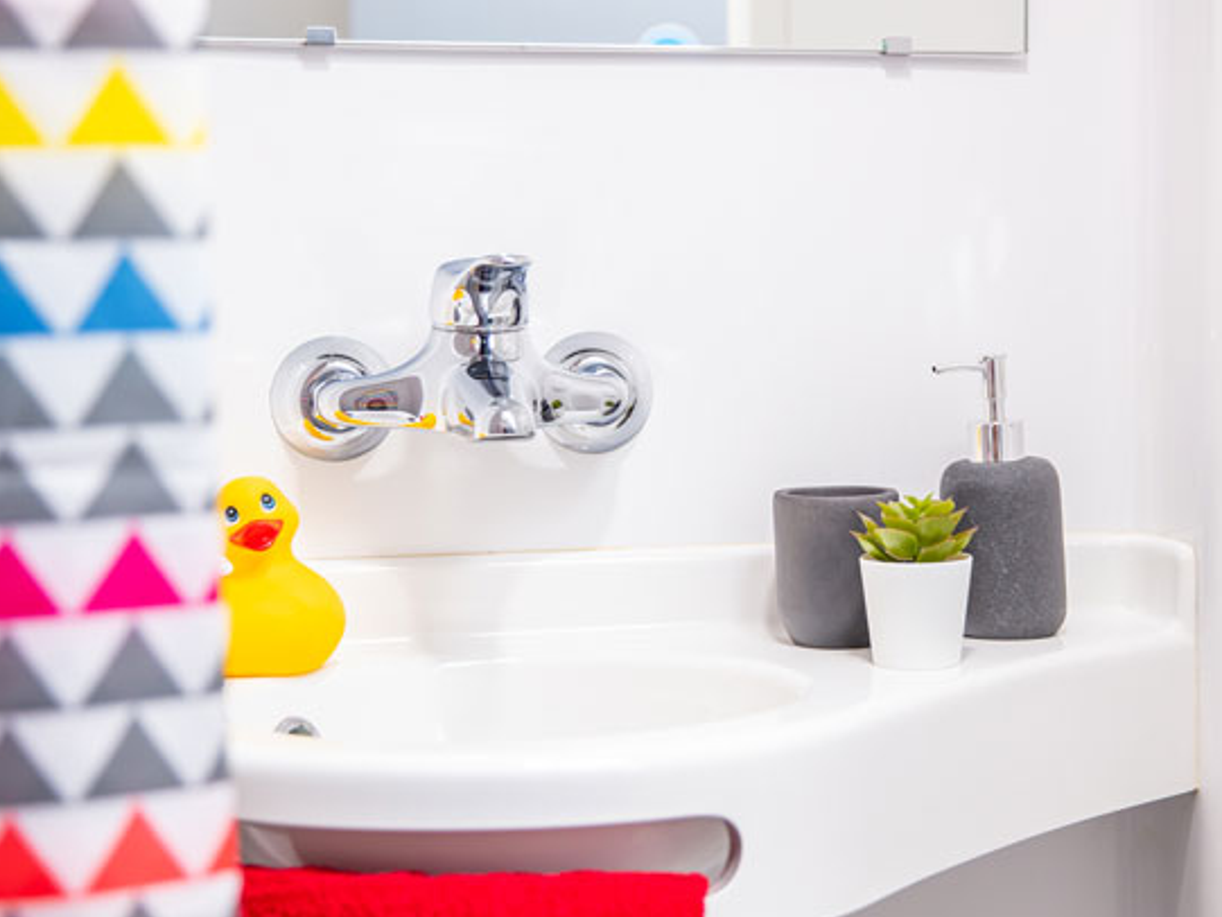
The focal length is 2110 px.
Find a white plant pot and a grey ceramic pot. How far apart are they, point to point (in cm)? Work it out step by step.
White plant pot: at (915, 610), depth ≈ 120.1 cm
Grey ceramic pot: at (823, 561), depth ≈ 127.0 cm
Offset in the image plane ≈ 5.5 cm
Depth offset = 127.0 − 120.1 = 6.9 cm
Total distance = √(offset in the image plane² + depth offset²) = √(5.5² + 6.9²) = 8.8 cm
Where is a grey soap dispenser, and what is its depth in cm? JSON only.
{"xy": [1008, 522], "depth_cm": 128.5}
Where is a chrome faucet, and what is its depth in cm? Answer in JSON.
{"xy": [466, 378], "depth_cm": 126.8}
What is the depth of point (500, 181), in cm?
135.8
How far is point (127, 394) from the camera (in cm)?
72.0
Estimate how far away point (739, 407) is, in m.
1.393
